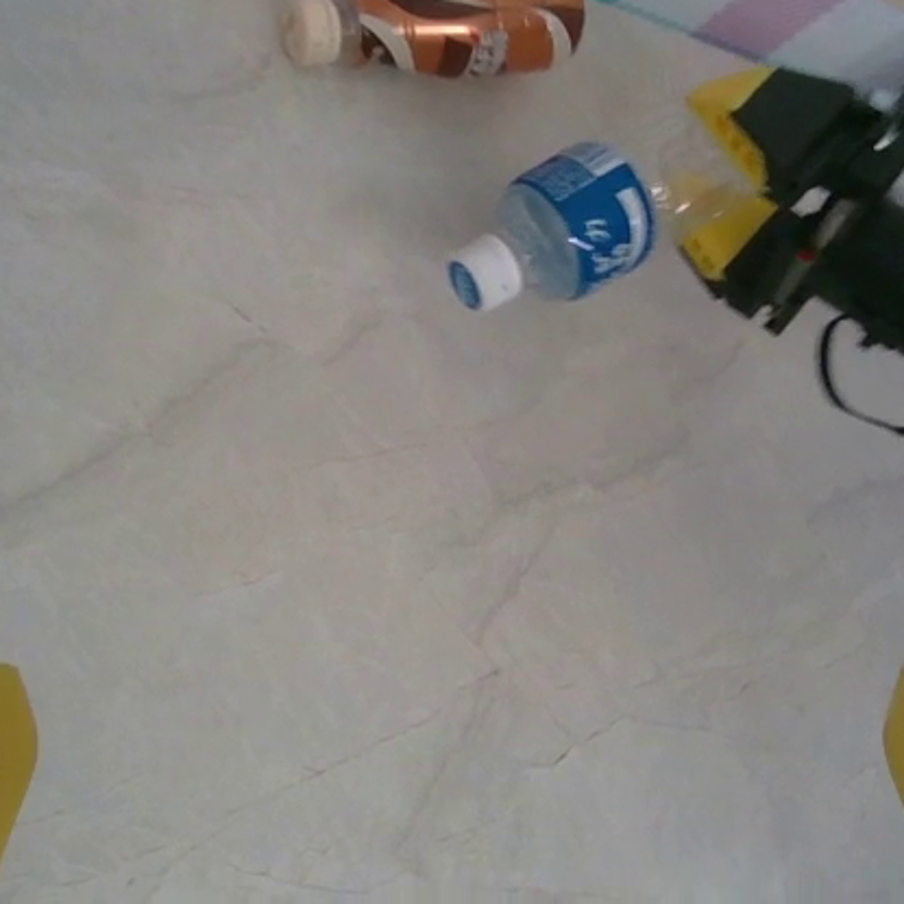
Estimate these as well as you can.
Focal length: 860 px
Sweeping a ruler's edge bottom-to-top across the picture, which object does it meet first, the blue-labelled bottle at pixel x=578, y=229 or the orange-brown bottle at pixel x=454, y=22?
the blue-labelled bottle
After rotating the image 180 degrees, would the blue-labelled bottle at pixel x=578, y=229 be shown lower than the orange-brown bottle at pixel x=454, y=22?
no
